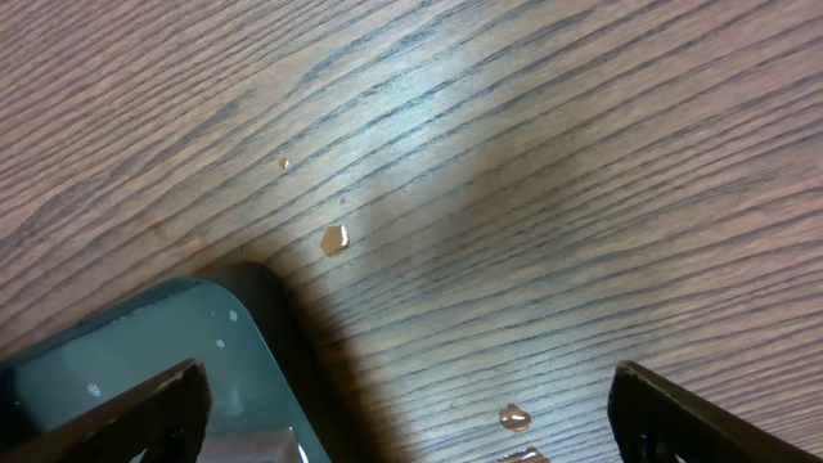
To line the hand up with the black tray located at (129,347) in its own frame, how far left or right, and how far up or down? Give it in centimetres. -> Left: 14 centimetres, down: 7 centimetres.
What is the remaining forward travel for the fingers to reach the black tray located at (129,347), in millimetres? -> About 96 millimetres.
